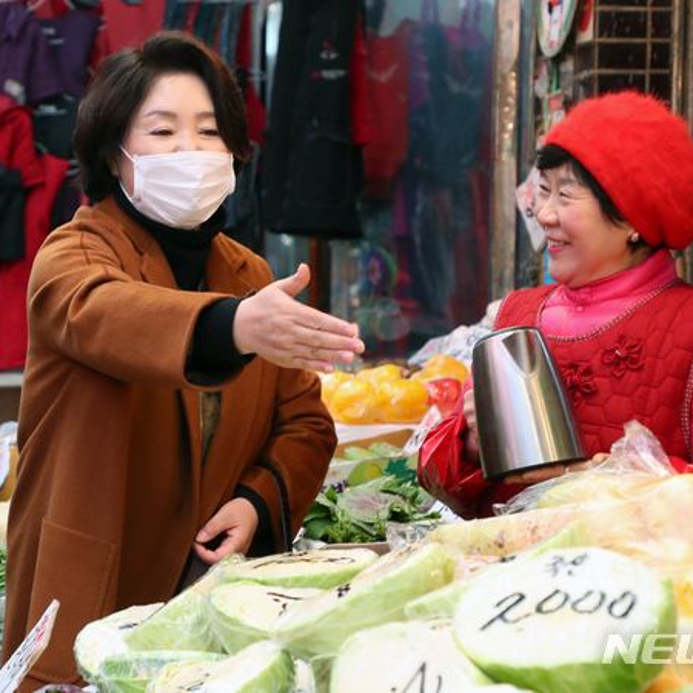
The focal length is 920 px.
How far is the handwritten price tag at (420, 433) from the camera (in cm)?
298.6
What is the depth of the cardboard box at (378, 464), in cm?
318.0
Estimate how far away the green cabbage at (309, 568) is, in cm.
118.7
